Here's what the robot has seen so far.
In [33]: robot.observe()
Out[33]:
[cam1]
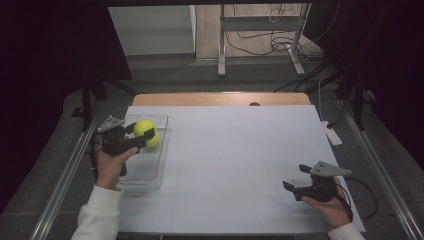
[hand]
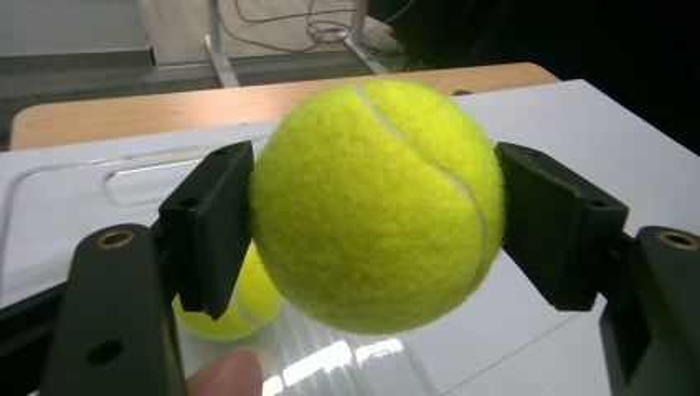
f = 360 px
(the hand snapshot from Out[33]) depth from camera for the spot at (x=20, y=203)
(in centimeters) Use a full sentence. The spot at (x=20, y=203) appears at a camera distance of 19.0 centimetres.
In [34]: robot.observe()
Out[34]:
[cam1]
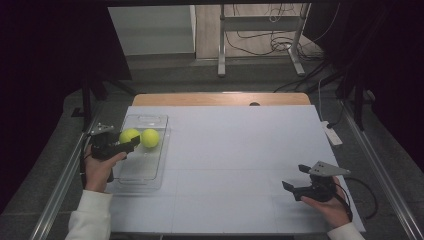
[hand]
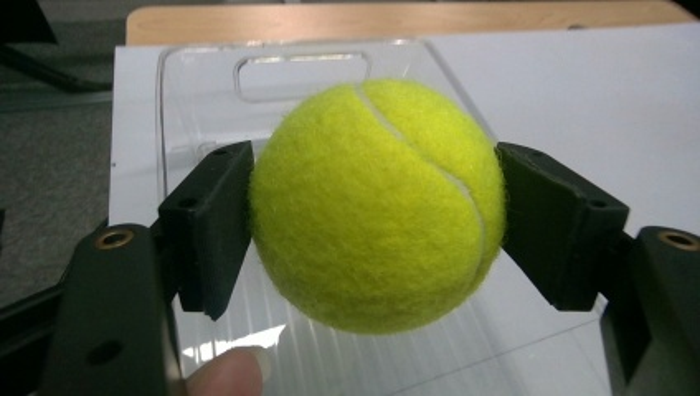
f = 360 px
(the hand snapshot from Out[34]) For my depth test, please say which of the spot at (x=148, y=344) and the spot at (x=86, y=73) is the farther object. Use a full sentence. Out of the spot at (x=148, y=344) and the spot at (x=86, y=73), the one further from the camera is the spot at (x=86, y=73).
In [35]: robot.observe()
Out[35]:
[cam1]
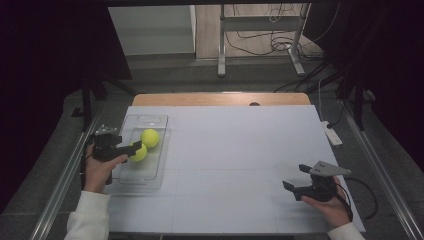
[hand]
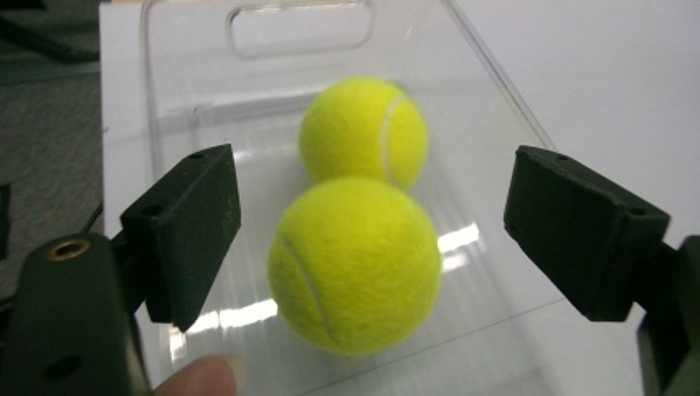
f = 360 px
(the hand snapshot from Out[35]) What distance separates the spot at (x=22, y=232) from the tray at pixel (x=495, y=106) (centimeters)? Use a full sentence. The actual distance between the spot at (x=22, y=232) and the tray at pixel (x=495, y=106) is close to 105.6 centimetres.
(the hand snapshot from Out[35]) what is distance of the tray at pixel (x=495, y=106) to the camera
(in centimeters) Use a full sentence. The distance between the lens and the tray at pixel (x=495, y=106) is 24.5 centimetres.
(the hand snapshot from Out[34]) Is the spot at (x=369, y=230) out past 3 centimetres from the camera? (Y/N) Y
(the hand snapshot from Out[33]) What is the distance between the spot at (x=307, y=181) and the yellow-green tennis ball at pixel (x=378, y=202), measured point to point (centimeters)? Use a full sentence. The distance separating the spot at (x=307, y=181) and the yellow-green tennis ball at pixel (x=378, y=202) is roughly 1.4 centimetres.
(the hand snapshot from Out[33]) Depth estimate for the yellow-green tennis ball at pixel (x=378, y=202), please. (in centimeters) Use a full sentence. The yellow-green tennis ball at pixel (x=378, y=202) lies at roughly 6.3 centimetres from the camera.
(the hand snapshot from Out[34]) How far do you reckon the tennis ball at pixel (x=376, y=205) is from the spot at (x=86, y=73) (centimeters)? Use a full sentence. Taking depth into account, the tennis ball at pixel (x=376, y=205) and the spot at (x=86, y=73) are 149.2 centimetres apart.
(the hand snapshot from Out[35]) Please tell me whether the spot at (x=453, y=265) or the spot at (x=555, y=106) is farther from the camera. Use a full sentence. Of the spot at (x=453, y=265) and the spot at (x=555, y=106), the camera is farther from the spot at (x=555, y=106).
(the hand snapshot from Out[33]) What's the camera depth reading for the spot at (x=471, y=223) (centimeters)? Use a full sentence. From the lens, the spot at (x=471, y=223) is about 6.9 centimetres away.
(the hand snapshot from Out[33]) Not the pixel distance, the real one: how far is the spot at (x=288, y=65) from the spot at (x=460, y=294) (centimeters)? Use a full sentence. The 3D distance between the spot at (x=288, y=65) and the spot at (x=460, y=294) comes to 195.1 centimetres.
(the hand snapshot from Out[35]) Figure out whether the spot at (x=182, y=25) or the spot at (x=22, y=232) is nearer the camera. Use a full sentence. Of the spot at (x=22, y=232) and the spot at (x=182, y=25), the camera is closer to the spot at (x=182, y=25).
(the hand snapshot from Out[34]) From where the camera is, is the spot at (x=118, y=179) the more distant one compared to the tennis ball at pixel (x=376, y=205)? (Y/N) Y
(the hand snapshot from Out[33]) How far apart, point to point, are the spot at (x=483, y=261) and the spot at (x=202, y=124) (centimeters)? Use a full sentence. From the spot at (x=483, y=261) to the spot at (x=202, y=124) it is 38.5 centimetres.
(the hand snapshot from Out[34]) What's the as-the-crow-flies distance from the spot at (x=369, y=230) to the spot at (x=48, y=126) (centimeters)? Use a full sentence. The direct distance between the spot at (x=369, y=230) and the spot at (x=48, y=126) works out to 133.2 centimetres.
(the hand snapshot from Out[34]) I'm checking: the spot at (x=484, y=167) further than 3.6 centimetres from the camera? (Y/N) Y
